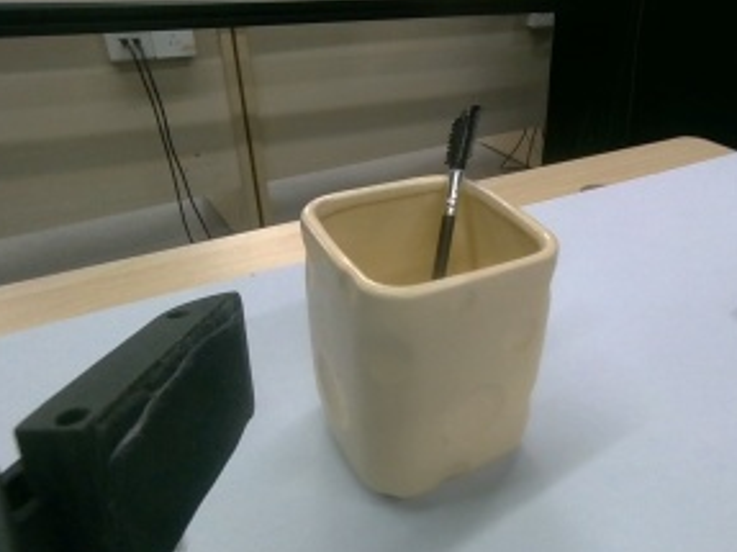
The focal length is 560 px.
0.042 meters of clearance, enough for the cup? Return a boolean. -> false
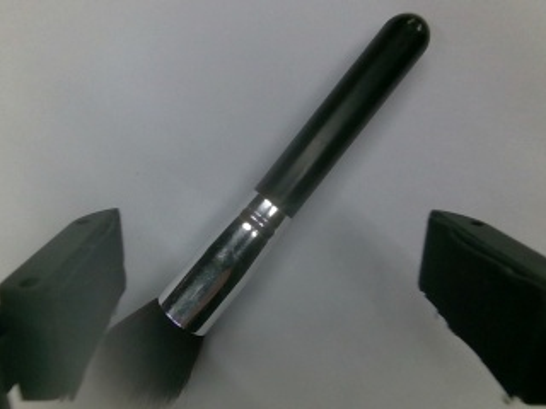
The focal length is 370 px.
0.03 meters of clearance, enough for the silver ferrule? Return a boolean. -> true
